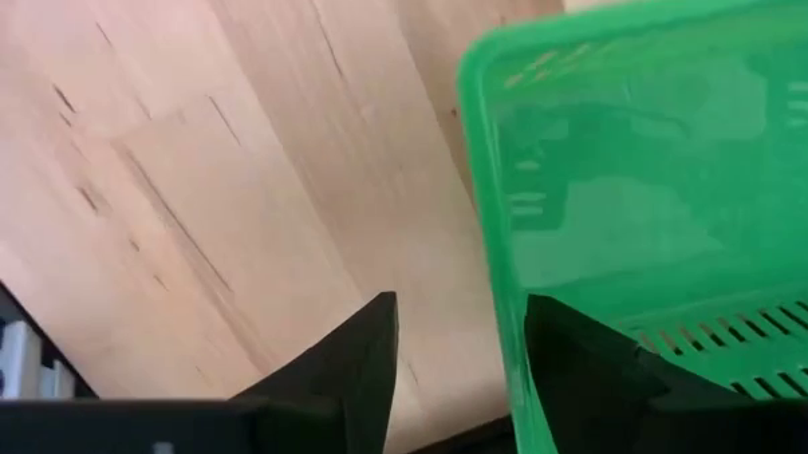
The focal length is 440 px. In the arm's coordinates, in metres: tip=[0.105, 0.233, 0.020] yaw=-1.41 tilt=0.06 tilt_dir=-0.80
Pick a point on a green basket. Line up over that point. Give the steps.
Green basket: at (659, 110)
Where the gripper would land: (452, 256)
Gap right in the picture ≈ 0.060 m
Gap up in the picture ≈ 0.046 m
Picture right, in the arm's axes = (cos(yaw), sin(yaw)) = (cos(-1.41), sin(-1.41)) = (0.160, -0.987)
Picture up, in the arm's axes = (-sin(yaw), cos(yaw)) = (0.987, 0.160)
Move = gap right × picture right + gap up × picture up = 0.060 × (0.160, -0.987) + 0.046 × (0.987, 0.160) = (0.055, -0.052) m
Goal = tip + move = (0.105, 0.233) + (0.055, -0.052) = (0.160, 0.181) m
Distance to move = √(0.055² + (-0.052)²) = 0.076 m
Lined up before the move (within 0.02 m)? 0.076 ≥ 0.02, so no
